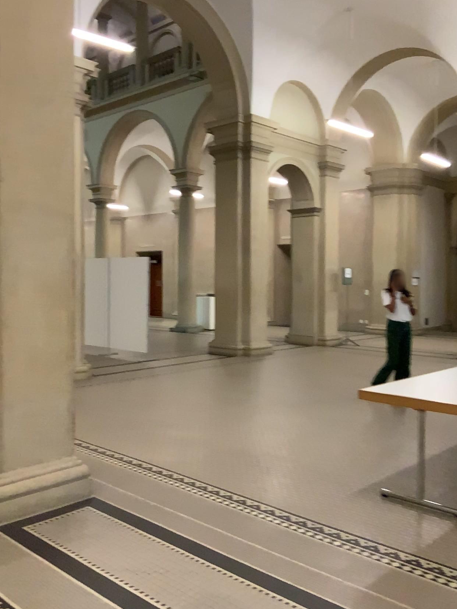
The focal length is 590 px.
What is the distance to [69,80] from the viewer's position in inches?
157

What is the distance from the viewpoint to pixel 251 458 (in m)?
4.84

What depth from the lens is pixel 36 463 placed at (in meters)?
3.95

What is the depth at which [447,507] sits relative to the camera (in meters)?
3.86

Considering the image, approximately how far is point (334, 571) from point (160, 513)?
48.3 inches

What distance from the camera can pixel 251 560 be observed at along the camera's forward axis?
320 centimetres

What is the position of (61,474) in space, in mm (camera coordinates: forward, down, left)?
(3976, 1138, 1117)

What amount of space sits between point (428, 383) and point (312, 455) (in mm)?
1114

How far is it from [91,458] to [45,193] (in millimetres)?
2110

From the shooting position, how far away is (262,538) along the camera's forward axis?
347 centimetres

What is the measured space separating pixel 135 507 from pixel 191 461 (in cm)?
89

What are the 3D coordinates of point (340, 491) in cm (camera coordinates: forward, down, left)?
(417, 131, -79)

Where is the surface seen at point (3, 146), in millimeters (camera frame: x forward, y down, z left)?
(3788, -1021, 1452)

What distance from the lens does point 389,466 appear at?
4.64 metres

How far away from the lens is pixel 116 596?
9.30 ft

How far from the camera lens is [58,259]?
13.0ft
